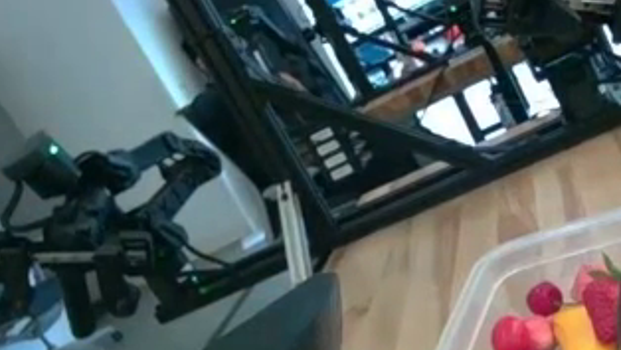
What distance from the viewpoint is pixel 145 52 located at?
12.633ft

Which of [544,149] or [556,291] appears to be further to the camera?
[544,149]

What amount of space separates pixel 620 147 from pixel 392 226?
0.28 m

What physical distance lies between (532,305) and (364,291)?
0.887ft

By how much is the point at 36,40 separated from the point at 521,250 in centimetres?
398.8

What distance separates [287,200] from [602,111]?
1.276ft

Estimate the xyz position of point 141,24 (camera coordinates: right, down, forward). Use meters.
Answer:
(-0.924, -0.844, 3.905)

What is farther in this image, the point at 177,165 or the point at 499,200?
the point at 177,165

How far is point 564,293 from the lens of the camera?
39.1 centimetres

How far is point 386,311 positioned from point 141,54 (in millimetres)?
3484

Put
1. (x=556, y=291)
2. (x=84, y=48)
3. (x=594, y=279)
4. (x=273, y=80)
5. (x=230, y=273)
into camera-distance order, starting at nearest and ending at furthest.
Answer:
(x=594, y=279) → (x=556, y=291) → (x=273, y=80) → (x=230, y=273) → (x=84, y=48)

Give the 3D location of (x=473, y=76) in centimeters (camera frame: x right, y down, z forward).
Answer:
(43.5, -26.5, 168.5)

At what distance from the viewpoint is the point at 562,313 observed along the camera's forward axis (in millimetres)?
359

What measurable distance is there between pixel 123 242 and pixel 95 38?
3.37 metres

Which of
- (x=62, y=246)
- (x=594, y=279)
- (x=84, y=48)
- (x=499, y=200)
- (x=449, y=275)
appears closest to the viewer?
(x=594, y=279)

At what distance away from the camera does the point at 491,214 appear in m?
0.64

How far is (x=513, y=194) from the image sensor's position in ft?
2.16

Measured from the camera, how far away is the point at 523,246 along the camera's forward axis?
400 millimetres

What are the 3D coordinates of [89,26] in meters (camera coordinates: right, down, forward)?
(-1.181, -0.813, 3.863)

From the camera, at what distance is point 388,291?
1.998 ft

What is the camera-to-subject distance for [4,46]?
4009 millimetres

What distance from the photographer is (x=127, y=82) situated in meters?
3.90

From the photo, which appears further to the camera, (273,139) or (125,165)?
(273,139)
